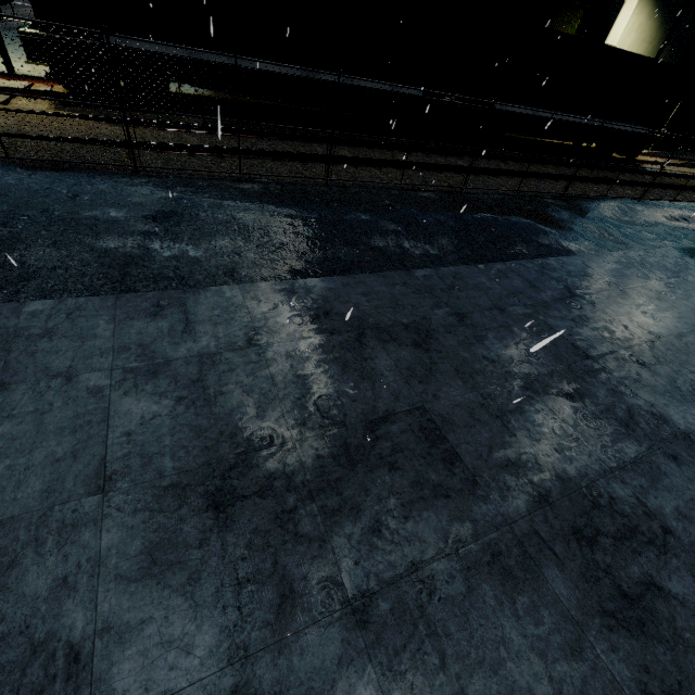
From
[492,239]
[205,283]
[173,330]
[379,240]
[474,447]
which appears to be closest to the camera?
[474,447]

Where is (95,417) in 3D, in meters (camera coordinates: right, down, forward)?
(-2.09, 0.58, 2.88)

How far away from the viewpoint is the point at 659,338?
17.6 feet

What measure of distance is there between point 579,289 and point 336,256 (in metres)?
4.42

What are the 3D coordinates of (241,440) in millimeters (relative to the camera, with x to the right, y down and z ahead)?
(-894, 784, 2936)

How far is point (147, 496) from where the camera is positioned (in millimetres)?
2486

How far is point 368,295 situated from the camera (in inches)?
194

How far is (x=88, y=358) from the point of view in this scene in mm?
3309

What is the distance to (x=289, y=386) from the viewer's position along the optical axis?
3.46m

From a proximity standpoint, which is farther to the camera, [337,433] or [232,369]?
[232,369]

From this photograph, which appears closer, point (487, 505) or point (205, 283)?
point (487, 505)

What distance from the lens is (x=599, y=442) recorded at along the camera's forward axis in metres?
3.57

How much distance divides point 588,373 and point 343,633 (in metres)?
4.10

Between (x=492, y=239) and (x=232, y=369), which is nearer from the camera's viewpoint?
(x=232, y=369)

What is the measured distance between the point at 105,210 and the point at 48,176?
1718mm

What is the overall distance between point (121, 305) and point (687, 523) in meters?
5.96

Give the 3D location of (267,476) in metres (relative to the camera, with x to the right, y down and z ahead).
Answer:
(-0.63, 1.02, 2.74)

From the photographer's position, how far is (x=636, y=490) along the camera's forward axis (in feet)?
10.5

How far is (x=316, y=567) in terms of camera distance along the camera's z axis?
91.7 inches

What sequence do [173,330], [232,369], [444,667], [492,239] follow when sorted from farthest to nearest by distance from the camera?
[492,239] > [173,330] > [232,369] > [444,667]

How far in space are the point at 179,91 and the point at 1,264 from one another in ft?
40.2

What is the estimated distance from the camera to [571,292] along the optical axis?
6.05 meters

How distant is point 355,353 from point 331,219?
4.24 meters
